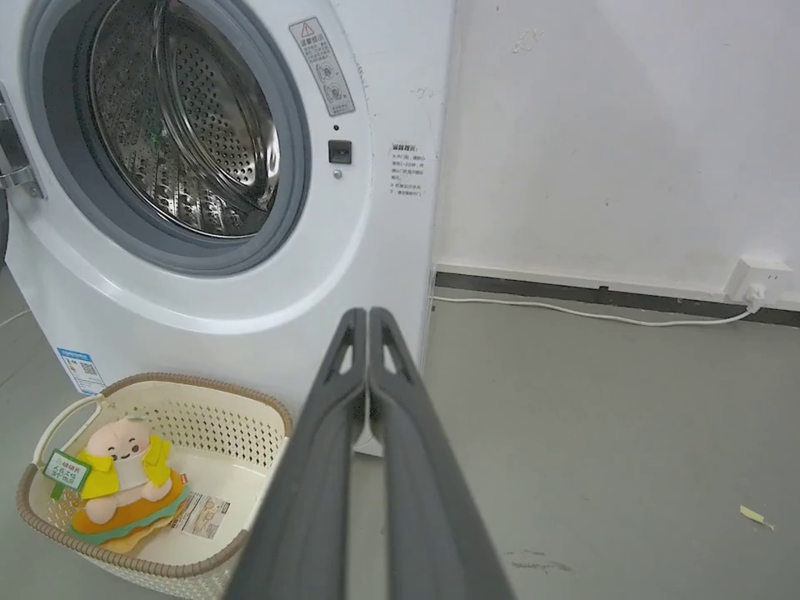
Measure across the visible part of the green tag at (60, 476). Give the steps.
True size ≈ 5.1 cm
Endpoints: (43, 468), (81, 487)
Size in pixels = √((81 − 43)² + (487 − 468)²) = 42 px
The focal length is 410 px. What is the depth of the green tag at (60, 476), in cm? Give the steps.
Depth = focal length × true size / size in pixels = 410 × 5.1 / 42 = 49.8 cm
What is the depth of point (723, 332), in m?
0.868
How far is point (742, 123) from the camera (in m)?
0.707
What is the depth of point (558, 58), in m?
0.722
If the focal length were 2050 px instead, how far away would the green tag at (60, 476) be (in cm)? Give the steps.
Depth = focal length × true size / size in pixels = 2050 × 5.1 / 42 = 248.9 cm
